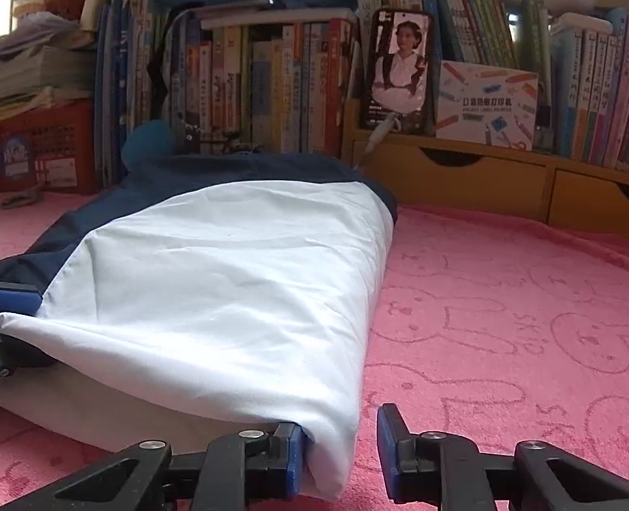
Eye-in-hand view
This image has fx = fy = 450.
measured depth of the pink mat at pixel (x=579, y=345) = 0.26 m
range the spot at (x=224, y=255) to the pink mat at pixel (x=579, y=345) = 0.23 m
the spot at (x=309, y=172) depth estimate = 0.36 m
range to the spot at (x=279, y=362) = 0.14 m
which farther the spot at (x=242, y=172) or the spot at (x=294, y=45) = The spot at (x=294, y=45)
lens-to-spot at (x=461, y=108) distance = 0.49 m
